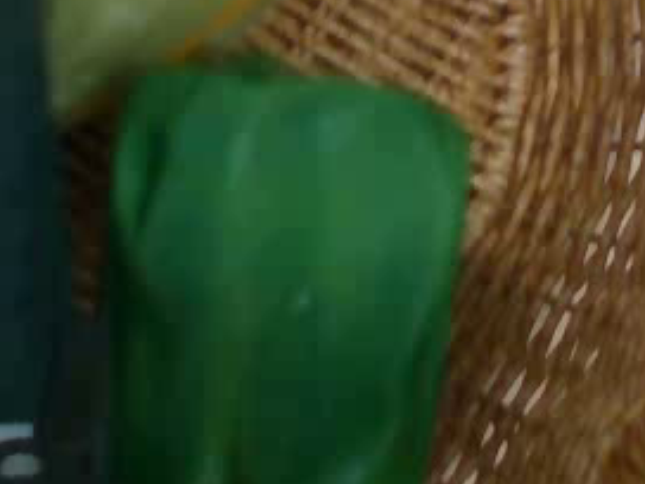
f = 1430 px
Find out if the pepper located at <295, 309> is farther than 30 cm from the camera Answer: No.
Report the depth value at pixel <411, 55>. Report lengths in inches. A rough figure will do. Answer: 12
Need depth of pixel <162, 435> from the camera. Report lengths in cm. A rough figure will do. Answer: 24
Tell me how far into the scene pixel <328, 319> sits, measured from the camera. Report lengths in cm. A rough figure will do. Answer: 24
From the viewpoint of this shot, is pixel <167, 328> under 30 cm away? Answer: Yes.
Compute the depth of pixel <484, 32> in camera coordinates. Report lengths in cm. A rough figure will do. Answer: 31
